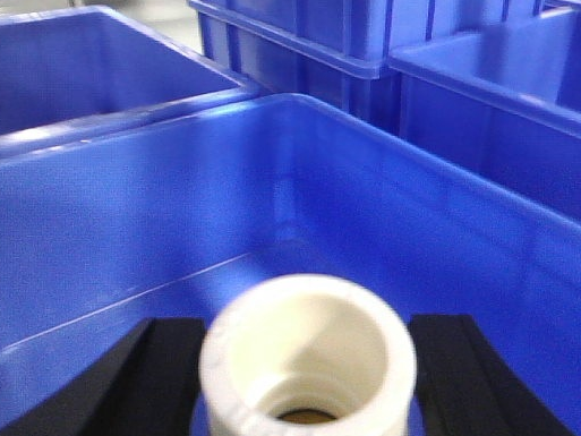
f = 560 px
**Question:** I want the depth gap: how far behind the white plastic valve at column 307, row 389 is the point at column 211, row 180 in inches? Roughly is fine.
**Answer:** 15

**Question:** What's the z-distance of the blue box at column 118, row 230 from the camera in inches? Roughly is fine.
**Answer:** 19

**Question:** I want to know how far the point at column 235, row 287 is from the camera. I need it in inches. Roughly is fine.
**Answer:** 21

**Question:** What is the distance between the camera and the point at column 330, row 40 in inches? Roughly is fine.
**Answer:** 26

**Question:** Where along the depth axis is the point at column 117, row 396, counting from the camera in inches? Roughly is fine.
**Answer:** 3

**Question:** Please determine how far apart the white plastic valve at column 307, row 389 and the point at column 211, row 180 are. I need it in inches. Roughly is fine.
**Answer:** 16

